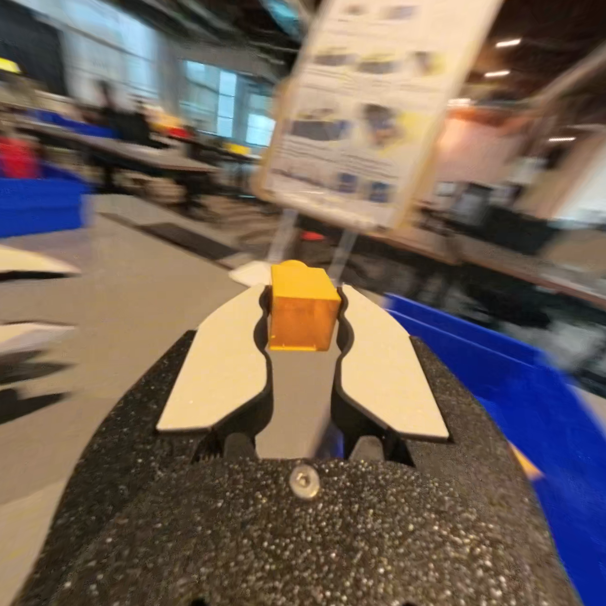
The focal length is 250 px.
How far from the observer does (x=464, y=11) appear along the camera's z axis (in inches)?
16.67

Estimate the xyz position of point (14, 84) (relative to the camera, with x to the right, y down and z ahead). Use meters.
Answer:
(-2.793, -2.113, 2.458)

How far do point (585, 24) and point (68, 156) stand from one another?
6895 mm

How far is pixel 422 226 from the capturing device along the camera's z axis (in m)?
3.832

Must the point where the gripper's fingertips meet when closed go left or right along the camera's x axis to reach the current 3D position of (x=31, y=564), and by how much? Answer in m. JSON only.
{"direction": "left", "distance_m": 0.167}

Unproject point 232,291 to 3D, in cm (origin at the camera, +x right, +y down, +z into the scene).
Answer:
(-13.3, -2.2, 47.8)

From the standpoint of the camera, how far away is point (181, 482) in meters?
0.048

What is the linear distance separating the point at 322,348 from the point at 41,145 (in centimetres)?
471.7

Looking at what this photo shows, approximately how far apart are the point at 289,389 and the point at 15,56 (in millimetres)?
6293

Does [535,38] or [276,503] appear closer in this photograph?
[276,503]

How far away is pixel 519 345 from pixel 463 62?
458 mm

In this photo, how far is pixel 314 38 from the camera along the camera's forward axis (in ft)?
1.583

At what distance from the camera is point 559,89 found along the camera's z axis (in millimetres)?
4007

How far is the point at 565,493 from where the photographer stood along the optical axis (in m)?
0.228

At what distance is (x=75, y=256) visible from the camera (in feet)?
1.506

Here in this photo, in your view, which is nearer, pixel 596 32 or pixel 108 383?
pixel 108 383

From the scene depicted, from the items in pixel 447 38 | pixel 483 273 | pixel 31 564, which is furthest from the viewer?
pixel 483 273

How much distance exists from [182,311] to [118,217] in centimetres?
45.3

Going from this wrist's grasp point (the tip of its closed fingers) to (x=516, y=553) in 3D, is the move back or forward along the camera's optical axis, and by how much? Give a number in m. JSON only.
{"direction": "back", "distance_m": 0.102}

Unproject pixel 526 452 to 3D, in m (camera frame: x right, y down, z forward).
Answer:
(0.250, 0.167, 0.284)

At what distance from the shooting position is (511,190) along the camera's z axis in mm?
4041

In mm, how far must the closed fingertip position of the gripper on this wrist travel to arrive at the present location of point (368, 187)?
409

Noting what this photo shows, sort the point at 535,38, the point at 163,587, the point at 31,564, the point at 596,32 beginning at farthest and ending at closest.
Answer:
the point at 535,38, the point at 596,32, the point at 31,564, the point at 163,587

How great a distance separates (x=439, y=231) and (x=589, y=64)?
3.007 meters

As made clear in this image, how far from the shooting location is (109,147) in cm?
220.2

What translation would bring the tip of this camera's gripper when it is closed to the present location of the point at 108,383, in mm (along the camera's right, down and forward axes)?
(-204, 96, 125)

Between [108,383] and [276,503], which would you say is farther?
[108,383]
